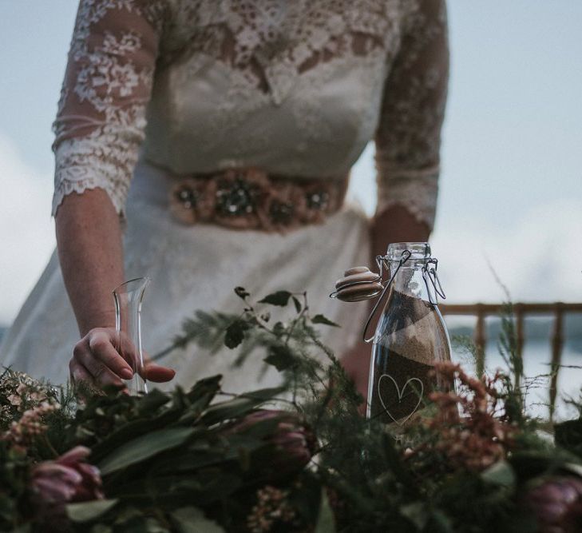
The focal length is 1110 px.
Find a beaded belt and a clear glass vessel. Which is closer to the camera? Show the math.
Beaded belt: at (255, 199), depth ≈ 180.5 cm
Clear glass vessel: at (407, 338), depth ≈ 95.9 cm
Depths: 95.9 < 180.5
Closer to the camera: clear glass vessel
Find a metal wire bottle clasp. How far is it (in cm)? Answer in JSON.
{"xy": [386, 284], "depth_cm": 100.1}
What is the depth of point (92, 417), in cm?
77.7
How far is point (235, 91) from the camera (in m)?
1.686
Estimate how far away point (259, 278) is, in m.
1.824
